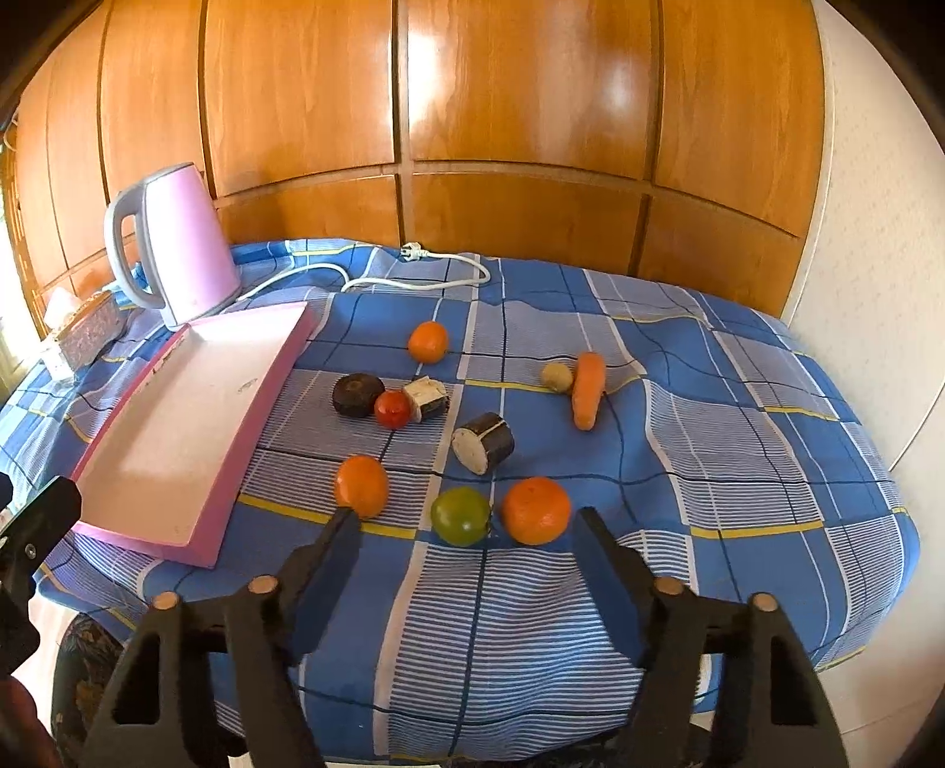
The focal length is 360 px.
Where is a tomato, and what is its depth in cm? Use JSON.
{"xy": [391, 409], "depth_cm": 25.8}
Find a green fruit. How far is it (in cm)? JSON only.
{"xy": [460, 510], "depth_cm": 18.9}
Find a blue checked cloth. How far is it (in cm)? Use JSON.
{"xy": [723, 459], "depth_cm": 24.4}
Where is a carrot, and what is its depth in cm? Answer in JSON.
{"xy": [592, 371], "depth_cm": 29.5}
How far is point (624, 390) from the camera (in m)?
0.291
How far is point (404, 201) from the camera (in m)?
0.498
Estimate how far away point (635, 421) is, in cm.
26.4
